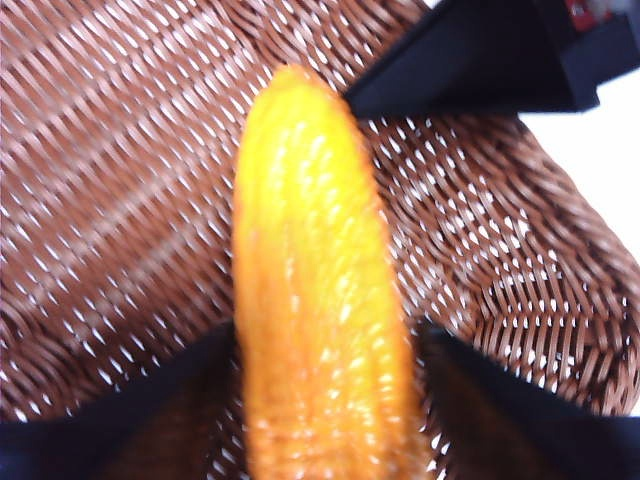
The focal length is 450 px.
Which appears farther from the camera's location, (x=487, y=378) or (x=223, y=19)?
(x=223, y=19)

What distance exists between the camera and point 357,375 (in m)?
0.108

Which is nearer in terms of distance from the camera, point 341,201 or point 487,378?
point 487,378

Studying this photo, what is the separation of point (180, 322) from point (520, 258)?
0.143 m

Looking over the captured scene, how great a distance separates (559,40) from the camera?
0.121m

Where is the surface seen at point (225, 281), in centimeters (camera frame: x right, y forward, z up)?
(-4.1, 18.1, -1.6)

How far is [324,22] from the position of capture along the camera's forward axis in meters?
0.178

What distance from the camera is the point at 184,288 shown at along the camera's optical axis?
0.576ft

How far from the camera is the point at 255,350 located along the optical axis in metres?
0.111

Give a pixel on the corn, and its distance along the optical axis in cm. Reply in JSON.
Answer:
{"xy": [316, 300], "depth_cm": 11.0}

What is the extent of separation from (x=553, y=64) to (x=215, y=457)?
177 mm

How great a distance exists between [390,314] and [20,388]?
14.1 centimetres

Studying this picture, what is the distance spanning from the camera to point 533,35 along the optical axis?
0.124 m

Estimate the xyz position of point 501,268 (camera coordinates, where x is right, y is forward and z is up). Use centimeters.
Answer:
(7.5, 19.7, -1.2)

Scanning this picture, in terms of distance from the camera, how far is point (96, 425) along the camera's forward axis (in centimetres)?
7.2

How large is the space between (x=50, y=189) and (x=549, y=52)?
171mm

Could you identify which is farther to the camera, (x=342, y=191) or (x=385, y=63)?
(x=385, y=63)

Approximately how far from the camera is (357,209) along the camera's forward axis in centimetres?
11.7
